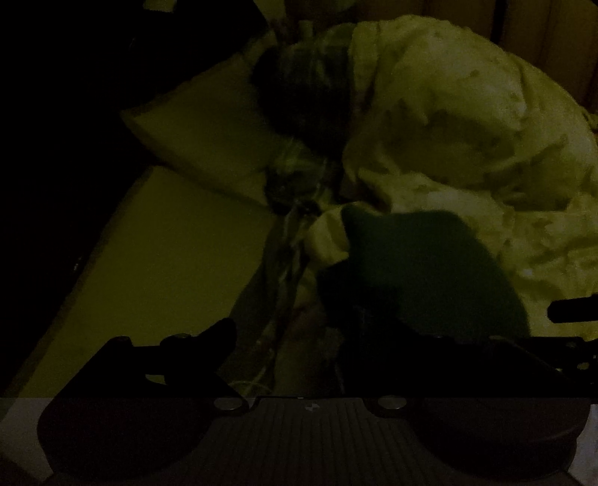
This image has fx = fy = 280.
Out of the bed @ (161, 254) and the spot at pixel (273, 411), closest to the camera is the spot at pixel (273, 411).
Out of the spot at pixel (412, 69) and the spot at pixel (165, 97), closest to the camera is the spot at pixel (412, 69).
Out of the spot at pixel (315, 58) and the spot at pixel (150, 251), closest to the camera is the spot at pixel (150, 251).
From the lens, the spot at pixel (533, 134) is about 13 inches away.
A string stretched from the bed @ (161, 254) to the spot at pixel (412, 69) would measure 20 inches.
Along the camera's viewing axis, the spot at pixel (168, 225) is 17 inches out.
